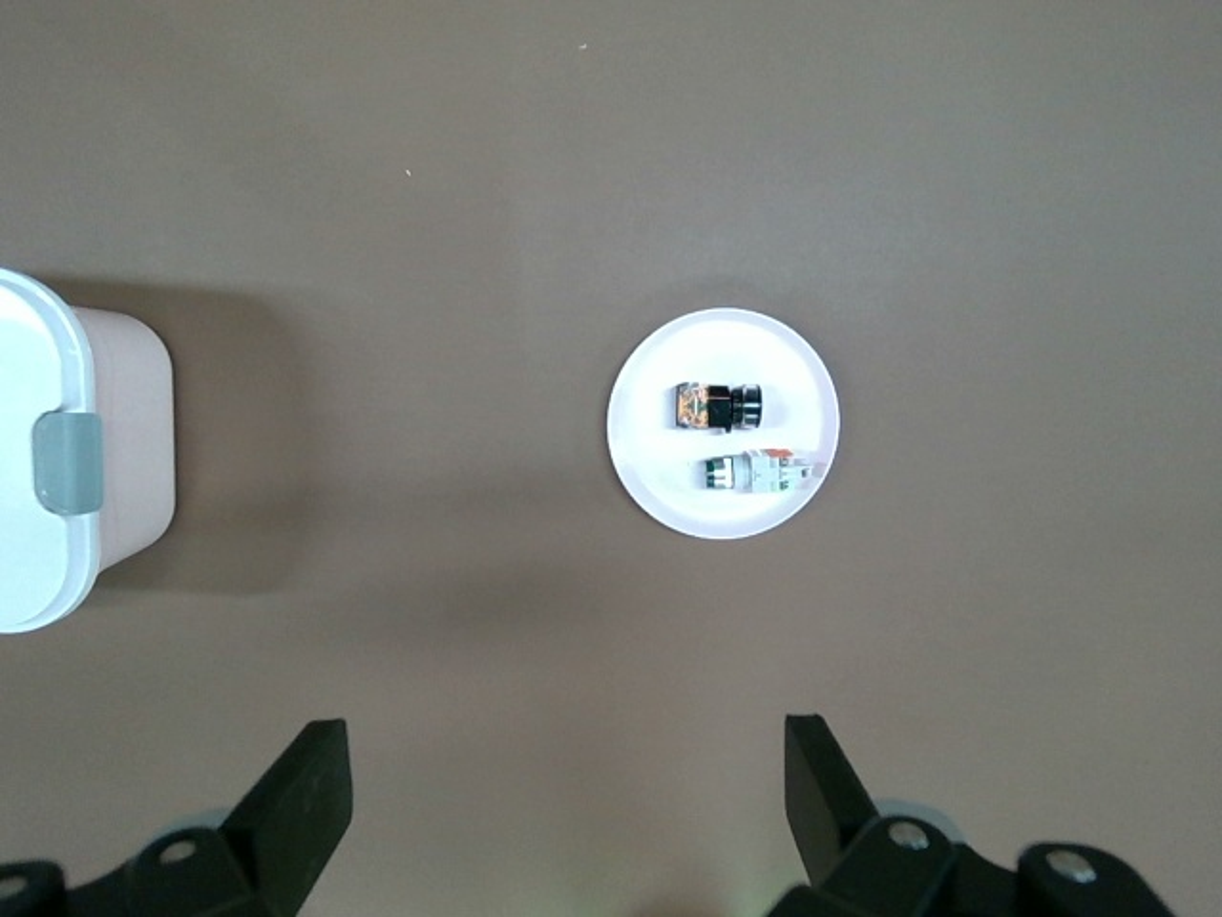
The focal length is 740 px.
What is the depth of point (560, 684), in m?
0.641
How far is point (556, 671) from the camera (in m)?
0.640
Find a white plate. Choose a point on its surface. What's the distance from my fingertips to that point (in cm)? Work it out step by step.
Where the fingertips would meet: pixel (566, 730), depth: about 16.4 cm
White plate: pixel (715, 344), depth: about 59.5 cm
Forward = object depth - fingertip depth = 59.5 - 16.4 = 43.1 cm
Right of the fingertips: about 9.1 cm
Down from the fingertips: about -15.4 cm
Total distance = sqrt(forward^2 + right^2 + down^2) = sqrt(43.1^2 + 9.1^2 + (-15.4)^2) = 46.7 cm
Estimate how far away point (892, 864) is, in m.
0.098
